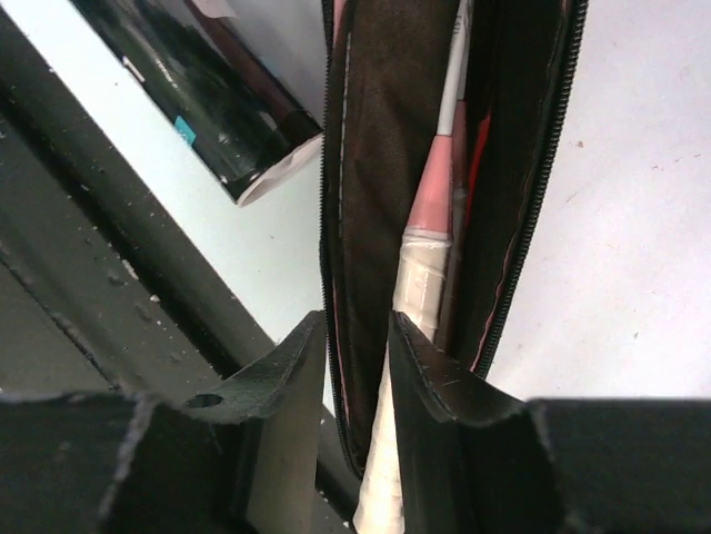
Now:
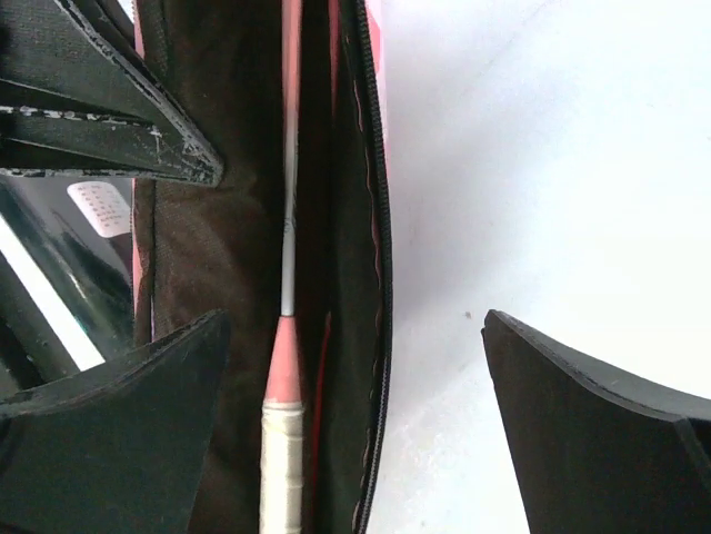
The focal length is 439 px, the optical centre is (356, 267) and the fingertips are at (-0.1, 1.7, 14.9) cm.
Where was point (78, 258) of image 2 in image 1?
[156, 33]
